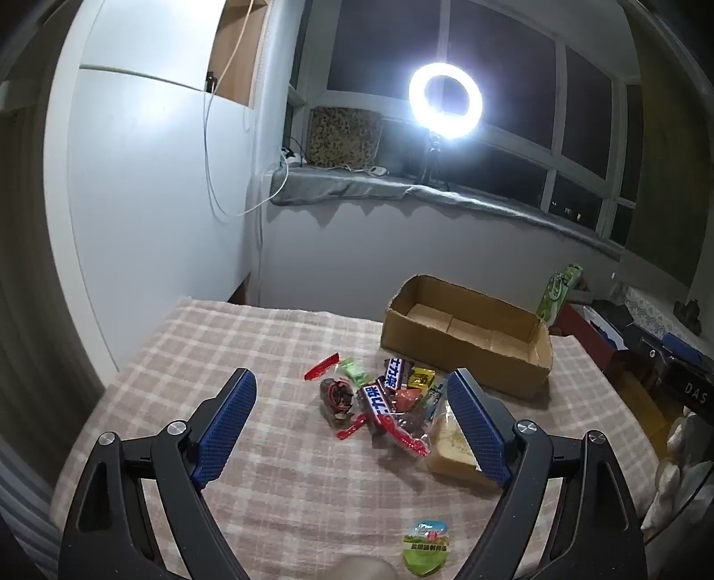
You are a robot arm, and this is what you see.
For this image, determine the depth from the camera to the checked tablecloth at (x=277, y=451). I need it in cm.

23.2cm.

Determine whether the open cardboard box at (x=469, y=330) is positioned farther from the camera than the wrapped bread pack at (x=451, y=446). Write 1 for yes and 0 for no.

1

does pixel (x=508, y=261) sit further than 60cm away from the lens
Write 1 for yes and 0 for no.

1

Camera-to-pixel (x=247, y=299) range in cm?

91.3cm.

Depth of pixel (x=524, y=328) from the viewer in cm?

43.3cm.

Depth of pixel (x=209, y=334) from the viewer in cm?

37.3cm.

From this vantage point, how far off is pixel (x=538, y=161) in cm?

130.1cm.

